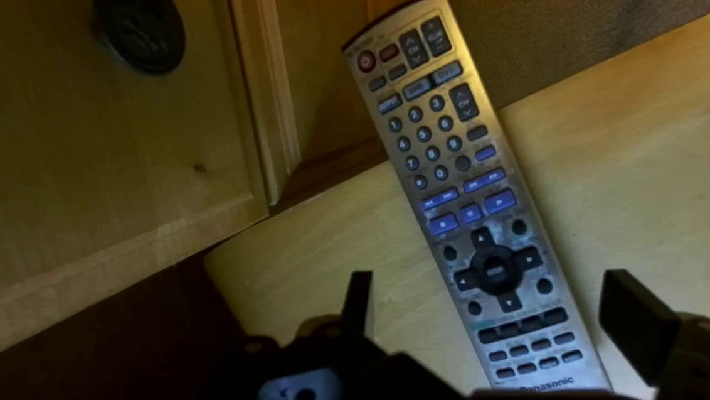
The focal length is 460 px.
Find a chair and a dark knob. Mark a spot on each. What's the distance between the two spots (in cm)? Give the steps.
Chair: at (677, 163), depth: about 17.4 cm
Dark knob: at (141, 34), depth: about 15.7 cm
Offset across the image: about 19.7 cm
Depth offset = 17.4 - 15.7 = 1.7 cm
Total distance = sqrt(offset across the image^2 + depth offset^2) = sqrt(19.7^2 + 1.7^2) = 19.8 cm
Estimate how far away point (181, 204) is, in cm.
19.8
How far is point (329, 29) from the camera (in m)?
0.292
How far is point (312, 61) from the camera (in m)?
0.276
